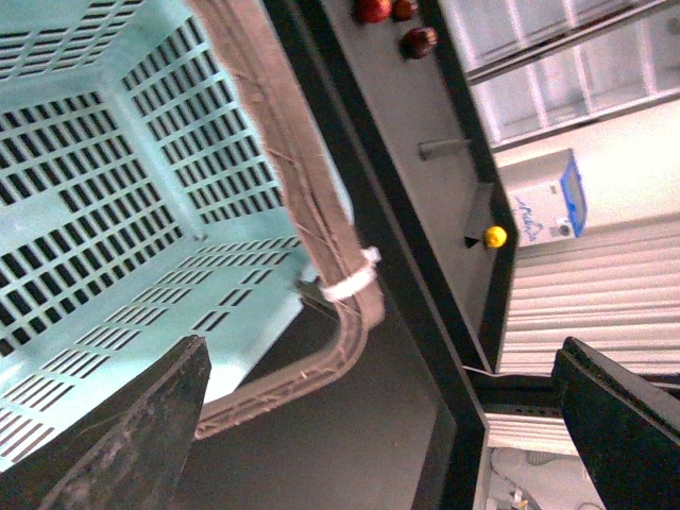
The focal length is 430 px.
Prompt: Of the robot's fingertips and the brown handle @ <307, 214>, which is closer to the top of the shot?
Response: the brown handle @ <307, 214>

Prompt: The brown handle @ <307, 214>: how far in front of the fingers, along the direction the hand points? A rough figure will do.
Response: roughly 10 centimetres

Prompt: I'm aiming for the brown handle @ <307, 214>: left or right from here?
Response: left

